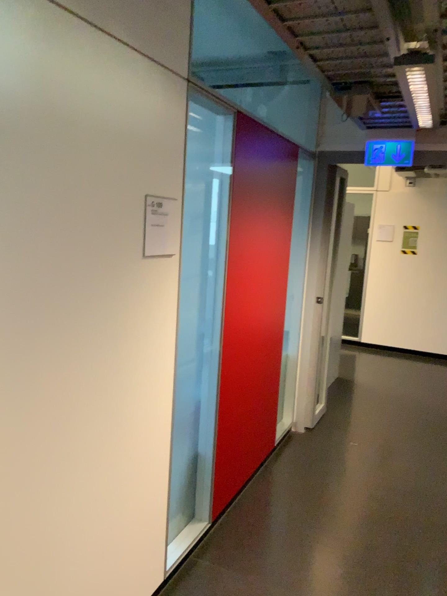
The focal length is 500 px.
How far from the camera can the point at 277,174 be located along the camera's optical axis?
287 centimetres

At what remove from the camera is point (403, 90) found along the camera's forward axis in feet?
7.79

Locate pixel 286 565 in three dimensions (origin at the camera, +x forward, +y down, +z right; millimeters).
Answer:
(2393, 1318, 306)

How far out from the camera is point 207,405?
2594 millimetres

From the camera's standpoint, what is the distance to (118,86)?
4.95 ft

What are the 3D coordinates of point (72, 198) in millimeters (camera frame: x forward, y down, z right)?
(1365, -256, -412)

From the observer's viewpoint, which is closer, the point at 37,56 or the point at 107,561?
the point at 37,56

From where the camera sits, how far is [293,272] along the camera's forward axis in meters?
3.69

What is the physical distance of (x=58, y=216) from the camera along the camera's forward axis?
1324 mm

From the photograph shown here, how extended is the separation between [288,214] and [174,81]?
57.3 inches

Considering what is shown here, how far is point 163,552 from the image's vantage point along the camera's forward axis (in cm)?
209

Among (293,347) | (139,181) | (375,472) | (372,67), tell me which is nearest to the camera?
(139,181)

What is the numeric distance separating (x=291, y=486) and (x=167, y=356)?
5.40 ft

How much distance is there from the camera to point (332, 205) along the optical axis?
4.11 m

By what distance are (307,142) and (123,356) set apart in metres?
2.59

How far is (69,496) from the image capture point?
1.51 meters

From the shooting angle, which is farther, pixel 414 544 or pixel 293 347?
pixel 293 347

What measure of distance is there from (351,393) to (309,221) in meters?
1.94

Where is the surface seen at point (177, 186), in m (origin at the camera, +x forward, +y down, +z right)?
(1.86, -0.39, -0.17)

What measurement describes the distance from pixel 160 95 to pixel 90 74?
1.26 feet

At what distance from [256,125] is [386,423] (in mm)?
2776

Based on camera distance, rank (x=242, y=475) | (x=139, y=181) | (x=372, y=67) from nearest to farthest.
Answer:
(x=139, y=181) < (x=372, y=67) < (x=242, y=475)

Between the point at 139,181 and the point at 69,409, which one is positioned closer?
the point at 69,409
